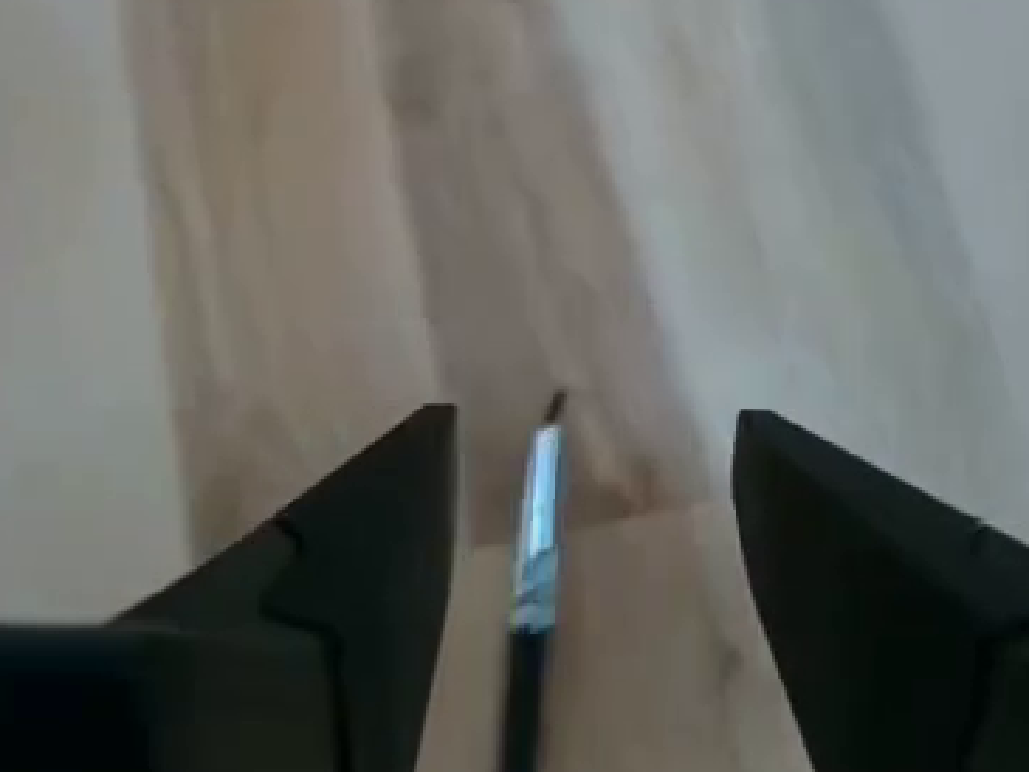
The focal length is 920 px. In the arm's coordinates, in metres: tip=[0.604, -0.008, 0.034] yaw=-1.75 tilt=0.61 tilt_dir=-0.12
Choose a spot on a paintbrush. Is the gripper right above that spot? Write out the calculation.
Paintbrush: pixel (531, 522)
Going straight down, the gripper lands at: (589, 464)
Error right in the image ≈ -0.010 m
Error up in the image ≈ -0.009 m
Image right, in the arm's axes = (cos(yaw), sin(yaw)) = (cos(-1.75), sin(-1.75)) = (-0.178, -0.984)
Image up, in the arm's axes = (-sin(yaw), cos(yaw)) = (0.984, -0.178)
Move = error right × image right + error up × image up = -0.010 × (-0.178, -0.984) + (-0.009) × (0.984, -0.178) = (-0.007, 0.011) m
Target = tip + move = (0.604, -0.008) + (-0.007, 0.011) = (0.597, 0.003) m
Length of the move = √((-0.007)² + 0.011²) = 0.013 m
Lined up (within 0.02 m)? 0.013 < 0.02, so yes
